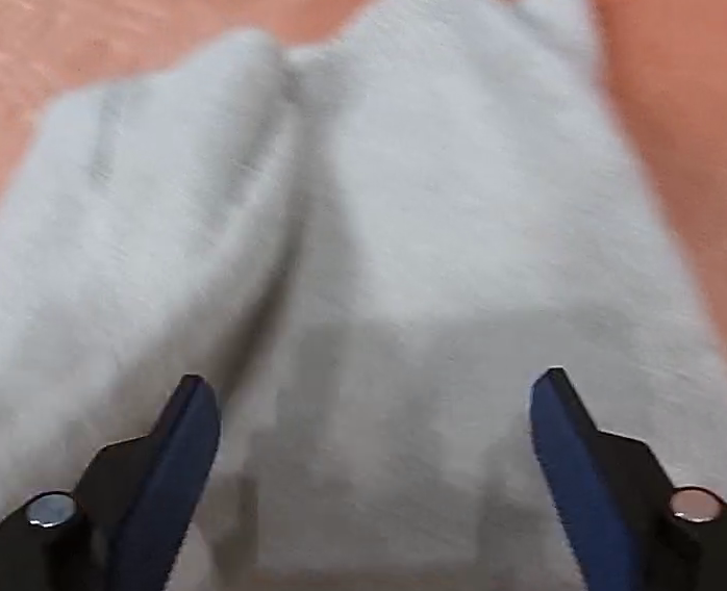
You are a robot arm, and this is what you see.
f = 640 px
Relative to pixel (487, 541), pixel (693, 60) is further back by 5.3cm.
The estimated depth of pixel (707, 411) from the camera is 13.6cm.
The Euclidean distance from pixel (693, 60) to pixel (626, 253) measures 10.6cm.
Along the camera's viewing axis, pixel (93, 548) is 7.6cm out.
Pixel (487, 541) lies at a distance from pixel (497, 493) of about 1.3cm.
